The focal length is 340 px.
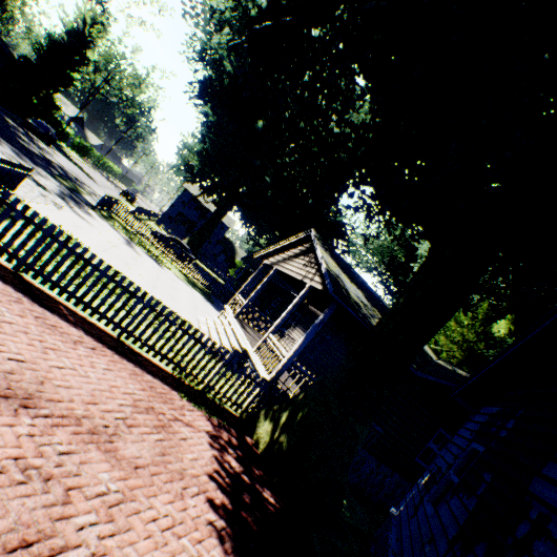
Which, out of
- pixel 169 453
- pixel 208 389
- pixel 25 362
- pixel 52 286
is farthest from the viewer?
pixel 208 389

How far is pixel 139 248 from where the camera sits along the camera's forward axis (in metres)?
22.2

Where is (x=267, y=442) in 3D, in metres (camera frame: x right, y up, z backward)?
(-0.26, -4.09, -8.13)

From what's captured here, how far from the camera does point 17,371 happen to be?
4.75 metres

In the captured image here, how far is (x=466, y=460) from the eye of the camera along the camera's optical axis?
6.53 metres

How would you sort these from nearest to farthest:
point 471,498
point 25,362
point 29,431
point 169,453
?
point 29,431, point 471,498, point 25,362, point 169,453

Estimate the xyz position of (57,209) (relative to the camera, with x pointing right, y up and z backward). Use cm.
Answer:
(-956, 294, -1499)

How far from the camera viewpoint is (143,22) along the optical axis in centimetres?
3793

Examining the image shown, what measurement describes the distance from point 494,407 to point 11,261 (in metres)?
10.9

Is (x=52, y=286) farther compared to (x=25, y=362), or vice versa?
(x=52, y=286)

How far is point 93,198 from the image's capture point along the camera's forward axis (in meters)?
26.3

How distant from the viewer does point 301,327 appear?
22311 millimetres

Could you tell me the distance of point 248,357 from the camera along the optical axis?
42.5ft

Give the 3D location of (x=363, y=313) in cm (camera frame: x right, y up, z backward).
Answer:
(275, -116, -1076)

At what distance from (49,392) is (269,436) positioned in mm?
5112

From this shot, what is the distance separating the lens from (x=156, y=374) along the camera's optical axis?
781 centimetres

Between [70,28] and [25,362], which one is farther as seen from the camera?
[70,28]

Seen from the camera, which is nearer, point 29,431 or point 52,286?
point 29,431

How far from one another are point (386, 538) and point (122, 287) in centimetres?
851

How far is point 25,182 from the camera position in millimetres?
14869

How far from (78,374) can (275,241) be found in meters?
39.6

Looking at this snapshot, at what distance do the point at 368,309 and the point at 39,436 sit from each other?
33.1 ft

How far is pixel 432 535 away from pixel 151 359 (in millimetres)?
6780
